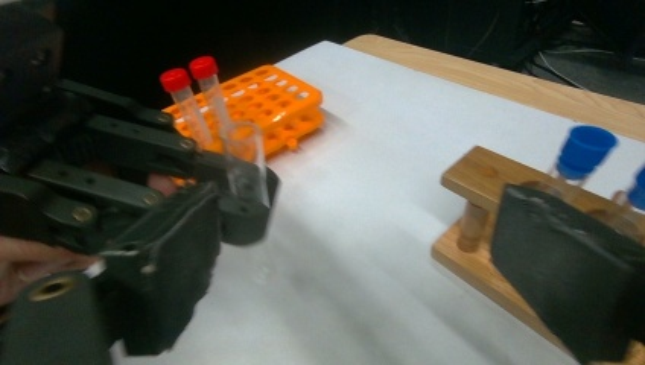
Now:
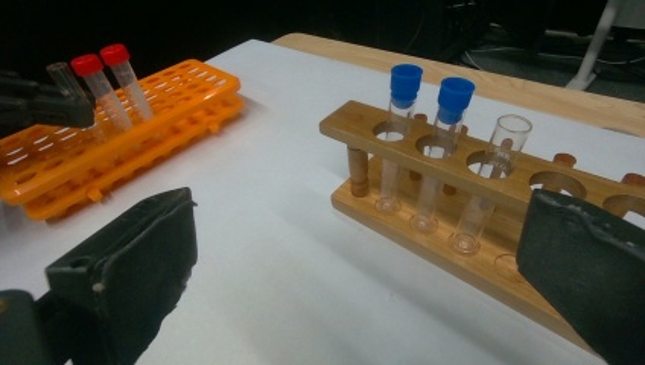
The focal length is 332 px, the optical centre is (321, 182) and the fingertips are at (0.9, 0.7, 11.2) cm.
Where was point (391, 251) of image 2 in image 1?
[506, 325]
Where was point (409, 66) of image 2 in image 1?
[593, 132]
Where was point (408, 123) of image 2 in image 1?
[572, 194]
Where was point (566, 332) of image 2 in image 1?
out of view
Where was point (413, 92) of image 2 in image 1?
[591, 165]
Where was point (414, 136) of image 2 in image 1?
[578, 208]
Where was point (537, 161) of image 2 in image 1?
out of view
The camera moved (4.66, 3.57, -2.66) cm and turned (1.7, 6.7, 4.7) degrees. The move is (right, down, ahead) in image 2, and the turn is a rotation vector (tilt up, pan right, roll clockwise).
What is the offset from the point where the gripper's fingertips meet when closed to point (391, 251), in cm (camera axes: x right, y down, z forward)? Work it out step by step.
Match in image 1: (506, 325)
Lens distortion: small
Corrected for the turn = (506, 325) rotated by (-1.7, -6.7, -4.7) degrees = (471, 315)
Disparity in x = 471 - 391 = 80 px
Pixels from centre = 471 - 321 = 150 px
Depth = (focal length * move right - pixels from centre * move ahead) / disparity = (332 * 4.66 - 150 * (-2.66)) / 80 = (1547.12 - (-399)) / 80 = 1946.12 / 80 = 24.3 cm
Right of the camera = (x - centre x) * depth / focal length = (391 - 321) * 24.3 / 332 = 5.1 cm
Down from the camera = (y - centre y) * depth / focal length = (251 - 182) * 24.3 / 332 = 5.1 cm
From the fingertips = (right, down, depth) - fingertips = (5.1, 5.1, 24.3) - (0.9, 0.7, 11.2) = (4.2, 4.4, 13.1) cm
Would closing now pinch that exact spot? no
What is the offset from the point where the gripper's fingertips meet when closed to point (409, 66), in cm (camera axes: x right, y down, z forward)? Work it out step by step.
Match in image 1: (593, 132)
Lens distortion: small
Corrected for the turn = (593, 132) rotated by (-1.7, -6.7, -4.7) degrees = (528, 127)
Disparity in x = 528 - 409 = 119 px
Pixels from centre = 528 - 321 = 207 px
Depth = (focal length * move right - pixels from centre * move ahead) / disparity = (332 * 4.66 - 207 * (-2.66)) / 119 = (1547.12 - (-550.62)) / 119 = 2097.74 / 119 = 17.6 cm
Right of the camera = (x - centre x) * depth / focal length = (409 - 321) * 17.6 / 332 = 4.7 cm
Down from the camera = (y - centre y) * depth / focal length = (66 - 182) * 17.6 / 332 = -6.1 cm
From the fingertips = (right, down, depth) - fingertips = (4.7, -6.1, 17.6) - (0.9, 0.7, 11.2) = (3.8, -6.8, 6.4) cm
Would closing now pinch that exact spot? no
